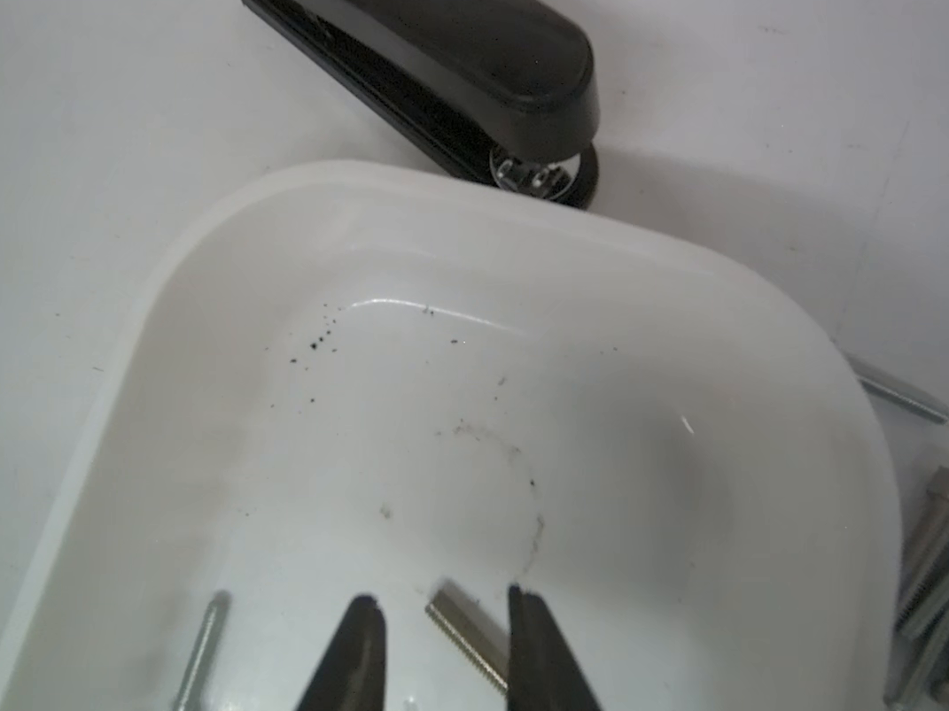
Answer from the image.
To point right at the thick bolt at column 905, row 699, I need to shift 12.1 cm to the right and 6.8 cm down.
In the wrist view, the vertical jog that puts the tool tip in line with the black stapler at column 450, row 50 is 7.1 cm up.
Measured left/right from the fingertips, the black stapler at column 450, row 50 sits 0.4 cm to the right.
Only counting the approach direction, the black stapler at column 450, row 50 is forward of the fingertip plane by 9.9 cm.
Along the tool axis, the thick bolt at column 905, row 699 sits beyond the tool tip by 3.1 cm.
